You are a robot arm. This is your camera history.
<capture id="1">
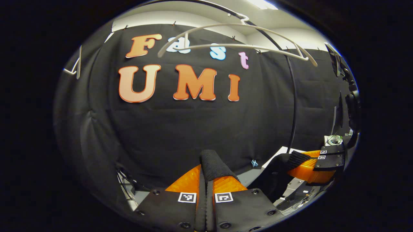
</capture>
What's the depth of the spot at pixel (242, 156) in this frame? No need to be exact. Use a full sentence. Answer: The camera depth at the spot at pixel (242, 156) is 104 cm.
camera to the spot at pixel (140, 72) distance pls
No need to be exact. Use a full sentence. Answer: From the viewpoint of this photo, the spot at pixel (140, 72) is 53 cm away.
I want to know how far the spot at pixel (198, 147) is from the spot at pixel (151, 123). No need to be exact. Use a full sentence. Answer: In the real scene, the spot at pixel (198, 147) and the spot at pixel (151, 123) are separated by 43 cm, point to point.
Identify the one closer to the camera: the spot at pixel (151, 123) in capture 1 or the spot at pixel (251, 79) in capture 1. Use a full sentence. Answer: In the comparison between the spot at pixel (151, 123) in capture 1 and the spot at pixel (251, 79) in capture 1, the closer to the camera is the spot at pixel (151, 123) in capture 1.
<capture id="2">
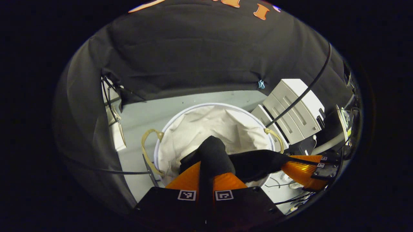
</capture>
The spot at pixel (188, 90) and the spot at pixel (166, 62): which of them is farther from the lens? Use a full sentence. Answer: Of the spot at pixel (188, 90) and the spot at pixel (166, 62), the one farther from the camera is the spot at pixel (188, 90).
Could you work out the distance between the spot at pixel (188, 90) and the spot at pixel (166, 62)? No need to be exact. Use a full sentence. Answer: Measured point to point, the spot at pixel (188, 90) and the spot at pixel (166, 62) are 38 cm apart.
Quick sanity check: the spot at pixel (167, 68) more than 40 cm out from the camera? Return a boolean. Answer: True
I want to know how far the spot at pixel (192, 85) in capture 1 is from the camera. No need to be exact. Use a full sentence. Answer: From the lens, the spot at pixel (192, 85) in capture 1 is about 70 cm away.
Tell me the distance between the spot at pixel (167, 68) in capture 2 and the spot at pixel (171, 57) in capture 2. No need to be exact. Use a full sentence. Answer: As the crow flies, the spot at pixel (167, 68) in capture 2 to the spot at pixel (171, 57) in capture 2 is 11 cm.
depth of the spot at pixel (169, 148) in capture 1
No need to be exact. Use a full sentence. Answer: The z-distance from the camera to the spot at pixel (169, 148) in capture 1 is 72 cm.
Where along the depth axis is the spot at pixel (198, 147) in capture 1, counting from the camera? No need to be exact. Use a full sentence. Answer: The spot at pixel (198, 147) in capture 1 appears at a camera distance of 81 cm.
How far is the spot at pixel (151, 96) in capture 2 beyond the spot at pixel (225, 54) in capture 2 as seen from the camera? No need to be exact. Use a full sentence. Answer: Seen from the camera, the spot at pixel (151, 96) in capture 2 lies further off than the spot at pixel (225, 54) in capture 2 by about 19 cm.
